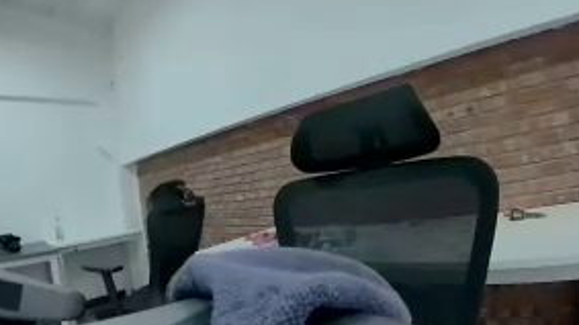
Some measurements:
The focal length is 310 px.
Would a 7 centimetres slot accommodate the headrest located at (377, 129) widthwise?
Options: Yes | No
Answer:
No
